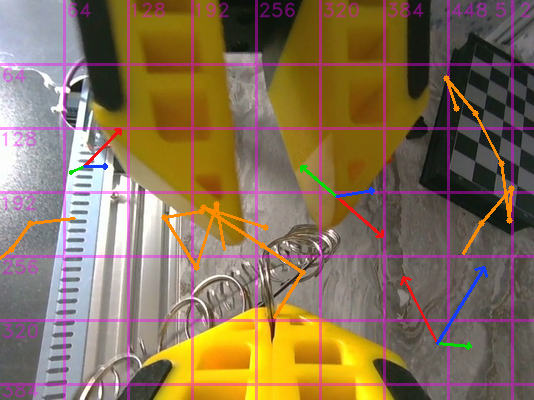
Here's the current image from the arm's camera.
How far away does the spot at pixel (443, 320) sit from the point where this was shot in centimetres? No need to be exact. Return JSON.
{"value_cm": 44}
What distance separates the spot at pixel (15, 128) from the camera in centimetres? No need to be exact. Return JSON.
{"value_cm": 39}
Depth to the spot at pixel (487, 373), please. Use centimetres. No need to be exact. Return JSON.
{"value_cm": 43}
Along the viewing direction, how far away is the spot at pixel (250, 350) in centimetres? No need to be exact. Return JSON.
{"value_cm": 7}
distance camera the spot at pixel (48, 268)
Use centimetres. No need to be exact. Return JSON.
{"value_cm": 34}
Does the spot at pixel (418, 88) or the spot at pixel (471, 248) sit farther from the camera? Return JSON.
{"value": "spot at pixel (471, 248)"}
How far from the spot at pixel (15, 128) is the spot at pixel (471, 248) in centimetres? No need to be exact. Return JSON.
{"value_cm": 64}
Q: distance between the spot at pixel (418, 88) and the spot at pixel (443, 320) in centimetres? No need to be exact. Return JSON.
{"value_cm": 46}
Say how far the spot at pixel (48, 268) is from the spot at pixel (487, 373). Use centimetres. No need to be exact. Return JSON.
{"value_cm": 55}
